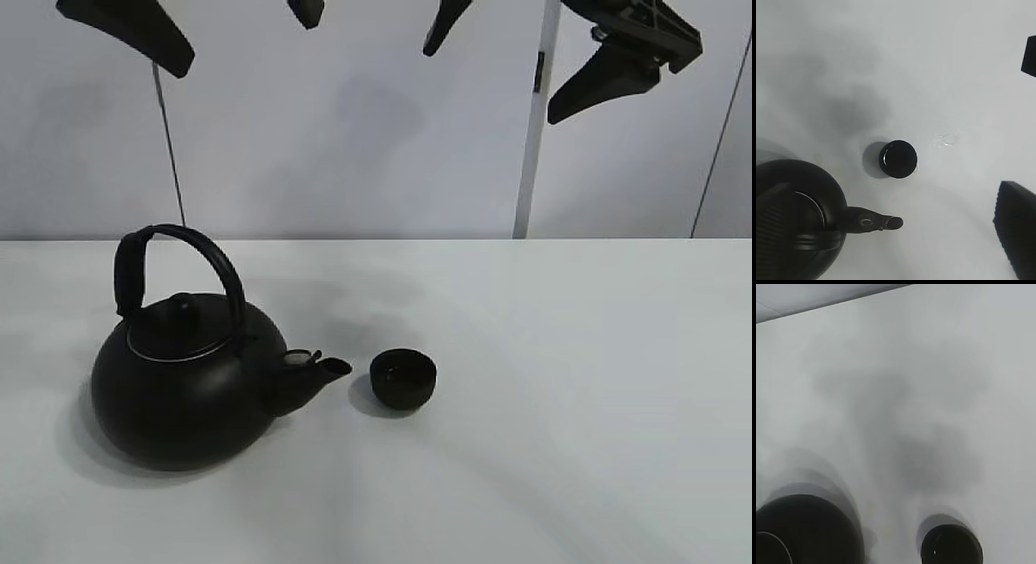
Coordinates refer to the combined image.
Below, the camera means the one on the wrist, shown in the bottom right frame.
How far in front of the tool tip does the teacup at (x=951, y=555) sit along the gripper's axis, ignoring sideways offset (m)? 0.162 m
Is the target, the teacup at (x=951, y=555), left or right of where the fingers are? Right
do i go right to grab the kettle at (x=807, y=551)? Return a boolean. False
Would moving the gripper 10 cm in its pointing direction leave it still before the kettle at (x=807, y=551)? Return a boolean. True
